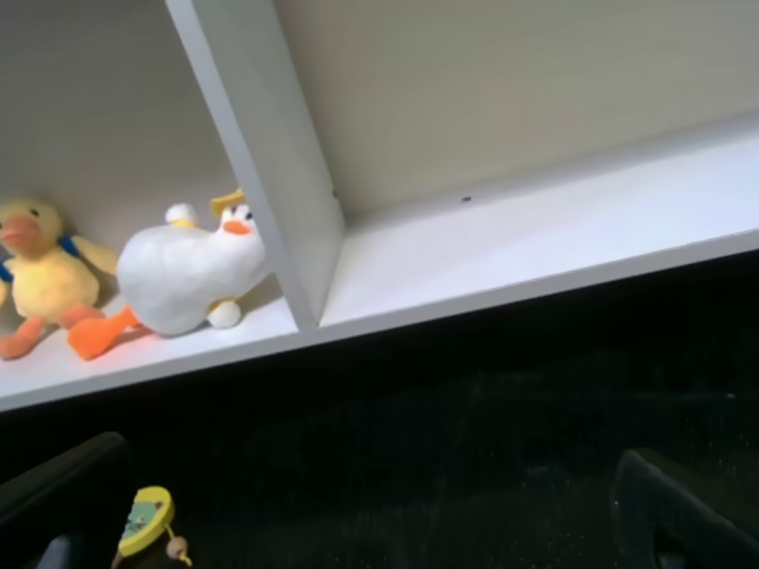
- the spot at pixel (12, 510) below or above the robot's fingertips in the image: below
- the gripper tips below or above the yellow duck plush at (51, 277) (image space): below
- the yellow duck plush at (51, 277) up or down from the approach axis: down
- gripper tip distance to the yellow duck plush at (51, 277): 0.428 meters
